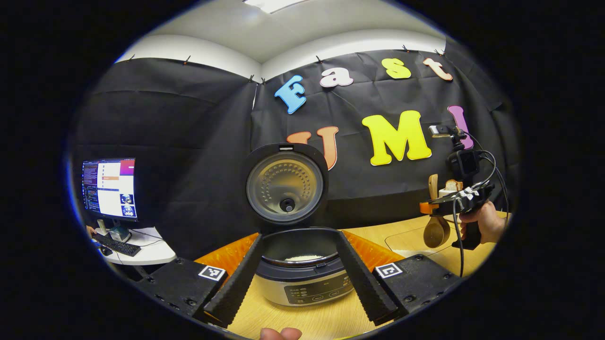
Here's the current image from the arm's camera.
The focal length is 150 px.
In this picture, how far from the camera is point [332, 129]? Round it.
The camera is 31 in from point [332, 129].
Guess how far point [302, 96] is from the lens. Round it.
Its depth is about 35 in.
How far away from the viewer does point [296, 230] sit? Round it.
It's roughly 14 in from the lens.
